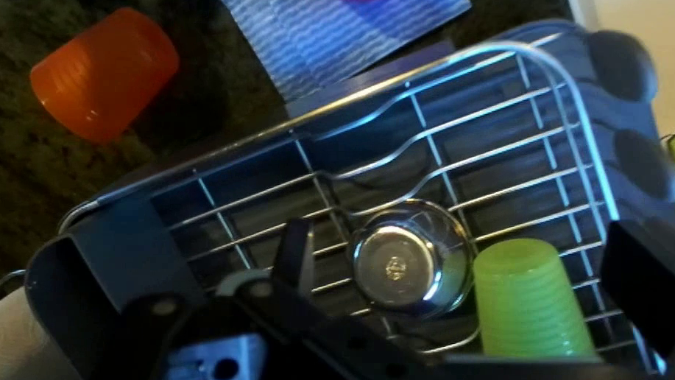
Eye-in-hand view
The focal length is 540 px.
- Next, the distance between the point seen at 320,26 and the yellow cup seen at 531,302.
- ~24.4 cm
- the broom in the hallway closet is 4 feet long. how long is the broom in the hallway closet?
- the broom is 4 feet long.
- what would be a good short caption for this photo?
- dish rack on a dark countertop
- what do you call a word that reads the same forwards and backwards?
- it's called a palindrome.
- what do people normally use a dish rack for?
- it's used to hold washed dishes while they dry.
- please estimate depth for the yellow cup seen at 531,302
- ~34.1 cm
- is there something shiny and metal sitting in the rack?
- yes, there's a shiny round metal bowl in it.
